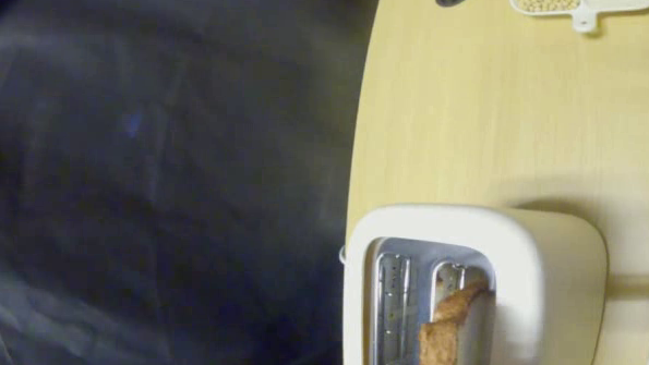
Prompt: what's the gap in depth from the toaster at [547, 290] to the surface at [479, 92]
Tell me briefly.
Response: Depth-wise, the surface at [479, 92] exceeds the toaster at [547, 290] by 22.7 cm.

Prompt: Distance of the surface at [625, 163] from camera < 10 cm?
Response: Nope.

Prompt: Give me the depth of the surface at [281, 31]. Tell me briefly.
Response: From where the picture was taken, the surface at [281, 31] is about 60.7 cm away.

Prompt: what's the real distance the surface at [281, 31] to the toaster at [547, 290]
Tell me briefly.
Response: The distance from the surface at [281, 31] to the toaster at [547, 290] is 64.3 cm.

